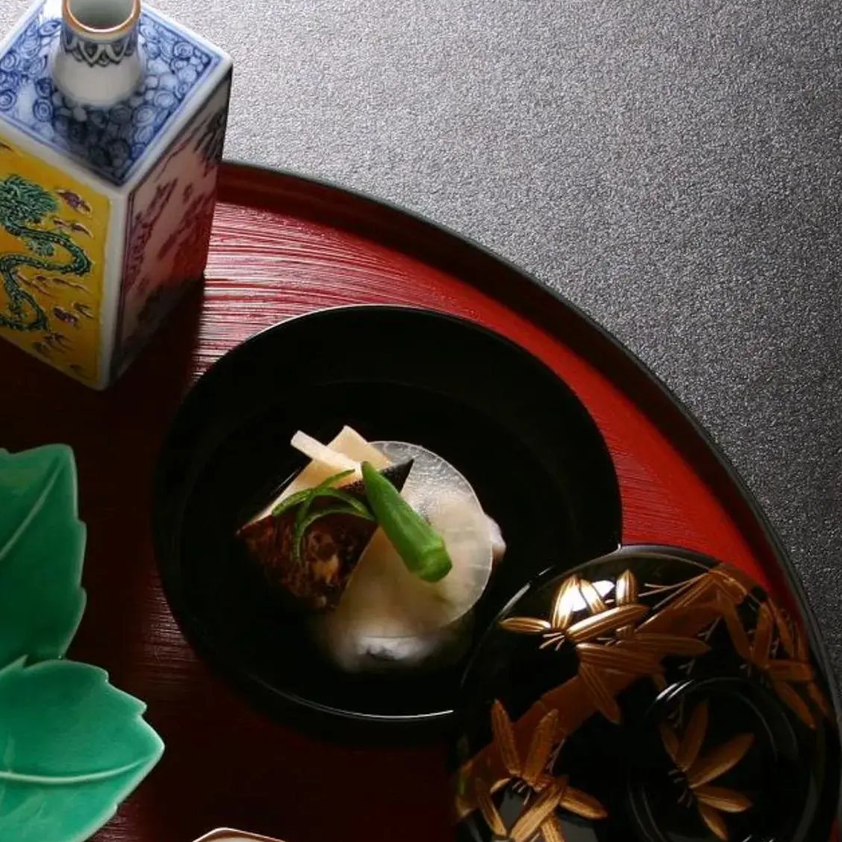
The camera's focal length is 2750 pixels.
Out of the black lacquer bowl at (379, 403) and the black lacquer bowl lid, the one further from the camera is the black lacquer bowl.
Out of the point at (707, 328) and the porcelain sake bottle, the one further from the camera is the point at (707, 328).
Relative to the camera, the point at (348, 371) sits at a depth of 27.1 in.
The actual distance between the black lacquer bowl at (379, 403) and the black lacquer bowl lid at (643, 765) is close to 5.3 in.
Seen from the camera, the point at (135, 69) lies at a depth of 24.6 in.
